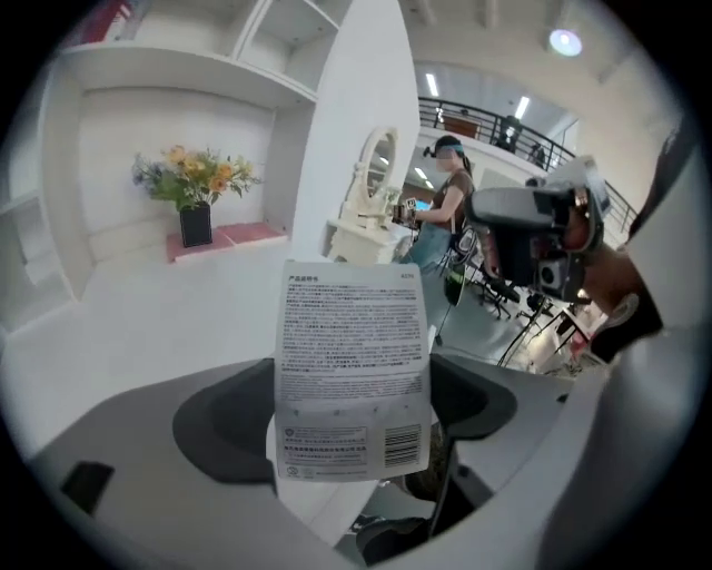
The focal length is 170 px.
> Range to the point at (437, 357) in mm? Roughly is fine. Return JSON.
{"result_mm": 87}
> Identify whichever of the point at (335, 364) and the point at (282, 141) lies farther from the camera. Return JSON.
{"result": "point at (282, 141)"}
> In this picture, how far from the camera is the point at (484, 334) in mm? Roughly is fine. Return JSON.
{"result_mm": 1854}
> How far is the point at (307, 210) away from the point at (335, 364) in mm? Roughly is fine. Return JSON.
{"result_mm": 1011}
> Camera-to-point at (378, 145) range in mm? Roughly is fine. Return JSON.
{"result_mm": 1206}
